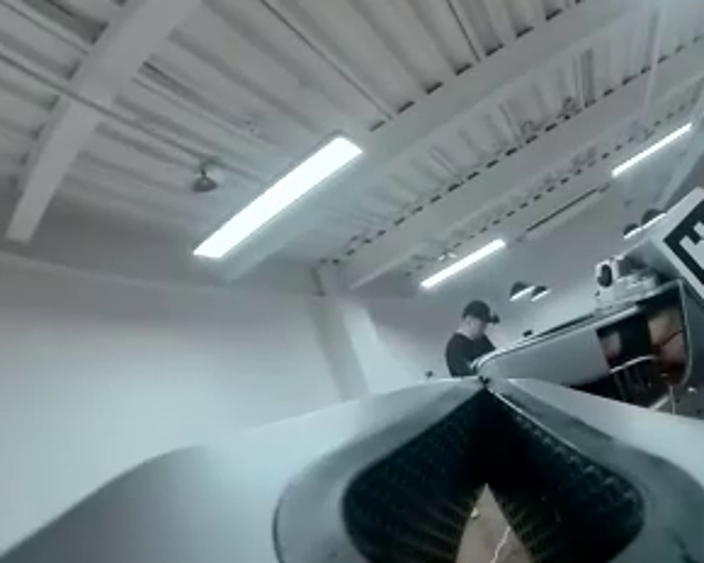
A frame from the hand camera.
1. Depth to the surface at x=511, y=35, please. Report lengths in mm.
roughly 1716mm
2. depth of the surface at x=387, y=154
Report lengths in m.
roughly 2.303m
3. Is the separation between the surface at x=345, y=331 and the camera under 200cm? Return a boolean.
false
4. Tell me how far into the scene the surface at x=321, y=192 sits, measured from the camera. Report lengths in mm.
roughly 2608mm
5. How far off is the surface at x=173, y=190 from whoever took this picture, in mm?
roughly 2400mm
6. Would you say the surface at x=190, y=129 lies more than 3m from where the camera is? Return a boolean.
false
